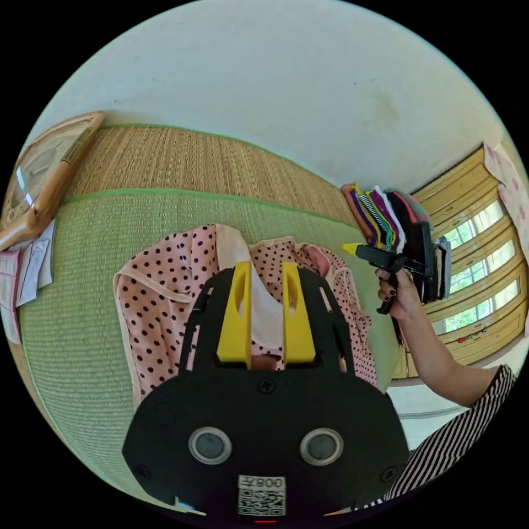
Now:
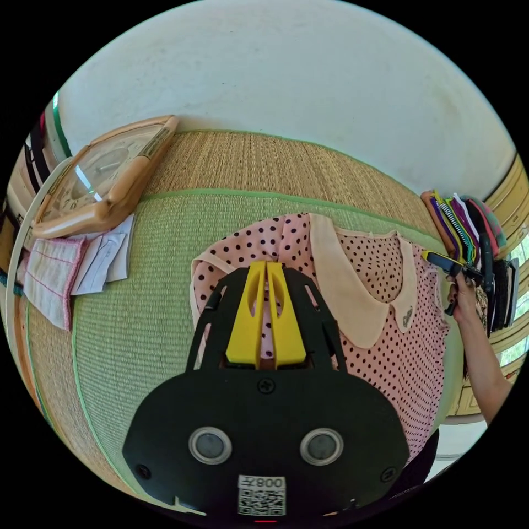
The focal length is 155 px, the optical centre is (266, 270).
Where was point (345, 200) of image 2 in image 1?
[249, 193]
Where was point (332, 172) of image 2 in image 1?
[241, 166]
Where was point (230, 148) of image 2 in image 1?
[144, 144]
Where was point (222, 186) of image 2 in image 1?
[128, 185]
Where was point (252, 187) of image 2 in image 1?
[155, 184]
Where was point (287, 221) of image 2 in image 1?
moved
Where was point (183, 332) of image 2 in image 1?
[98, 326]
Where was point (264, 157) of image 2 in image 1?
[174, 153]
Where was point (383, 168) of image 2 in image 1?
[301, 162]
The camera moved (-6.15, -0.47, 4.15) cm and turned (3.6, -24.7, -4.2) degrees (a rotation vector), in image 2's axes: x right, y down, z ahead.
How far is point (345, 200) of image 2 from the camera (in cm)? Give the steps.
Same point in image 1: (249, 193)
Lens distortion: too large to triangulate
Depth by eye ≈ 33.7 cm
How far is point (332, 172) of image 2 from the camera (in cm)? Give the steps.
Same point in image 1: (241, 166)
Lens distortion: too large to triangulate
Depth by eye ≈ 37.3 cm
